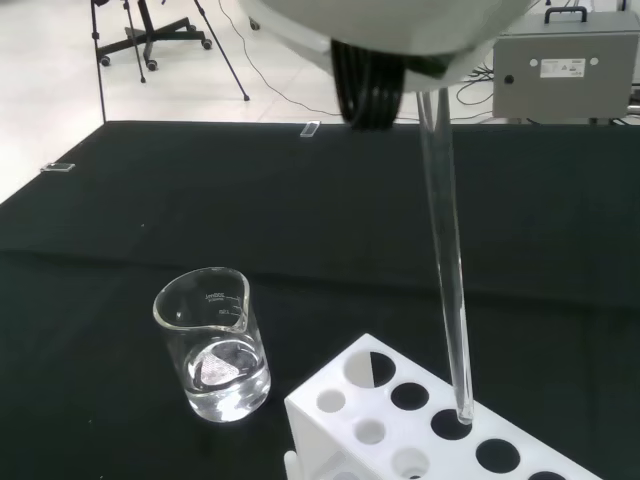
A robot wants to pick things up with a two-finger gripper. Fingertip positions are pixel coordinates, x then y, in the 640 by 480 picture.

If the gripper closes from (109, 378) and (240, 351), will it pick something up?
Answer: No

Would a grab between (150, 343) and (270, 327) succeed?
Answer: Yes

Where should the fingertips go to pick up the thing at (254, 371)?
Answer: [[149, 347], [269, 307]]

